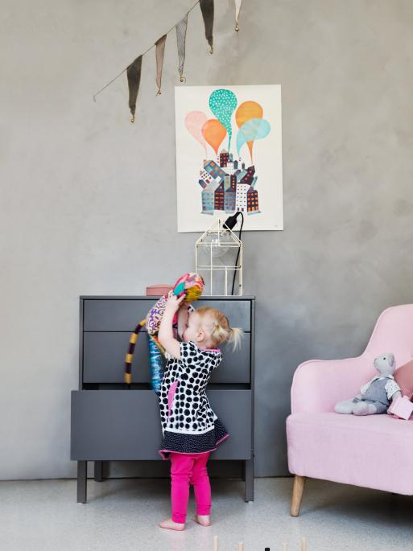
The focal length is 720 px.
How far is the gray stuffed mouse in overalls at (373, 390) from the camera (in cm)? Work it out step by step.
Opposite edges: (392, 353), (340, 414)
True span ≈ 30.3 cm
Span in the image = √((392 - 340)² + (414 - 353)²) = 80 px
Depth = focal length × true span / span in the image = 720 × 30.3 / 80 = 272.7 cm
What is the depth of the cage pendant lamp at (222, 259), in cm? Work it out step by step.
Opposite edges: (219, 219), (219, 295)
True span ≈ 35.9 cm
Span in the image = 295 - 219 = 76 px
Depth = focal length × true span / span in the image = 720 × 35.9 / 76 = 340.1 cm
